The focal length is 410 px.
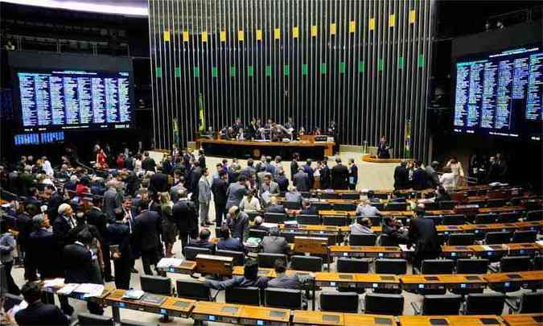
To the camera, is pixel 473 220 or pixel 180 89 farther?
pixel 180 89

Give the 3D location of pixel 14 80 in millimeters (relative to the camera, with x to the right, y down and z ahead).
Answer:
(-8806, -2835, 14141)

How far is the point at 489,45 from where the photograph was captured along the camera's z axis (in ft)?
39.5

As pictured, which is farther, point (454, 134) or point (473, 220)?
point (454, 134)

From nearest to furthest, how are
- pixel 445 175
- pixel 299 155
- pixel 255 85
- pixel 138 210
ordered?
pixel 138 210
pixel 445 175
pixel 299 155
pixel 255 85

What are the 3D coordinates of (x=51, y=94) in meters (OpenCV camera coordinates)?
(-8.04, -2.50, 15.13)

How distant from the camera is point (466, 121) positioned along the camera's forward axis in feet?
42.7

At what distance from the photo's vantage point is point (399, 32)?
17.7 meters

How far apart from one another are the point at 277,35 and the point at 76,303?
16.7 m

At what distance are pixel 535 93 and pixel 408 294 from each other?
268 inches

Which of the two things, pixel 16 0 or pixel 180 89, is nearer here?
pixel 16 0

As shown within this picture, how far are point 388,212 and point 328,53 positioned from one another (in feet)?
41.1

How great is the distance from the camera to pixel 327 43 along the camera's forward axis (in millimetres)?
19562

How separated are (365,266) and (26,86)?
13.8 m

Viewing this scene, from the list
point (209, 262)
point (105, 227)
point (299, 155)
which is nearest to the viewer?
point (209, 262)

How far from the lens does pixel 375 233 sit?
24.1 ft

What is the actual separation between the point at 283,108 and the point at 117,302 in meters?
16.6

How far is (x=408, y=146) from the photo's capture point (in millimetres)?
16703

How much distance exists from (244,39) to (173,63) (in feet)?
12.4

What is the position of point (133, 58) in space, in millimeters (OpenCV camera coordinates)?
(-6463, -4914, 19422)

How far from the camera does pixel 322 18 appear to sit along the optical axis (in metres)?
19.5

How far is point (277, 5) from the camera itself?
65.9ft

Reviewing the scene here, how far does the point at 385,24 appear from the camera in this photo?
59.4 feet
